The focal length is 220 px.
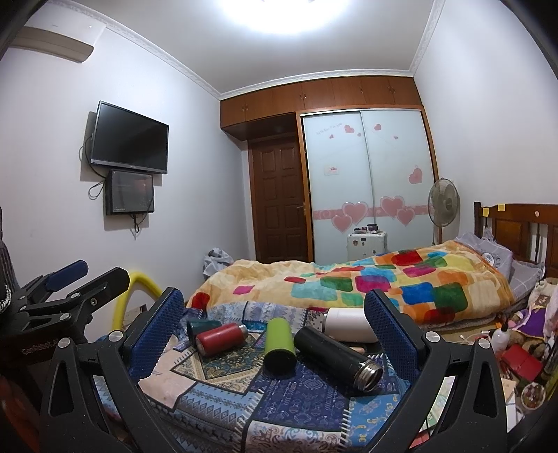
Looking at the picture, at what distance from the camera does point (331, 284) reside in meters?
0.869

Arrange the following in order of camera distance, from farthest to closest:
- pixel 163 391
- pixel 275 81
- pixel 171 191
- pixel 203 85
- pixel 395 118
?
pixel 275 81
pixel 203 85
pixel 395 118
pixel 171 191
pixel 163 391

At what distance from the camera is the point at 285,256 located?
3.088 m

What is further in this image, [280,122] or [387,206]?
[280,122]

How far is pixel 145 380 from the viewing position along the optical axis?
0.309 m

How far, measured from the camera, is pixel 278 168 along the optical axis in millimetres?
3004

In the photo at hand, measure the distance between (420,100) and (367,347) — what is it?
271.9 cm

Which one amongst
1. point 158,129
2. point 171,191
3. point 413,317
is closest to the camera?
point 413,317

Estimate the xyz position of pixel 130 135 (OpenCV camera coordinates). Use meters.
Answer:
(-0.992, -0.673, 1.159)

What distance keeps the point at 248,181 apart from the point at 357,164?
1630 mm

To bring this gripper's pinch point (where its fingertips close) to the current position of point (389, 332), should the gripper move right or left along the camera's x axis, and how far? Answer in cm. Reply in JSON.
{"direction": "right", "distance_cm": 5.1}

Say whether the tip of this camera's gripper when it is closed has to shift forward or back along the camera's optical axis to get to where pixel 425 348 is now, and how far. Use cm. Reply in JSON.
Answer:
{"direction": "back", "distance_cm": 7.1}

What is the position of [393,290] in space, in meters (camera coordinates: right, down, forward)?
(0.510, 0.249, 0.786)

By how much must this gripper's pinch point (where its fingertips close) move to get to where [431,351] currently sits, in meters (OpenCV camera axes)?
(0.057, 0.008, -0.076)

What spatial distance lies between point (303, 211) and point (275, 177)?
2.071 ft

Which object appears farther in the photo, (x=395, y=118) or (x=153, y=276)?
(x=395, y=118)

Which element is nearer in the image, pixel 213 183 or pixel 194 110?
pixel 194 110

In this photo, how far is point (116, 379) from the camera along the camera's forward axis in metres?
0.042

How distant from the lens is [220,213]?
251.6cm

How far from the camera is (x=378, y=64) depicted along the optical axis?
5.612 feet

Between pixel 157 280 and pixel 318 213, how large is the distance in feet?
5.672

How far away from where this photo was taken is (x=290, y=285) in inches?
34.18

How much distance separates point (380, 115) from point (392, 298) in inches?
83.47

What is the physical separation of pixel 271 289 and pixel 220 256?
1.362 meters

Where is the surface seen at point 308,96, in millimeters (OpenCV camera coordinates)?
(423, -1586, 2159)

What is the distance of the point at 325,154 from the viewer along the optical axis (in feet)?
7.302

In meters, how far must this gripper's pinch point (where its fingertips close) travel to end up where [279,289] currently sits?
0.738
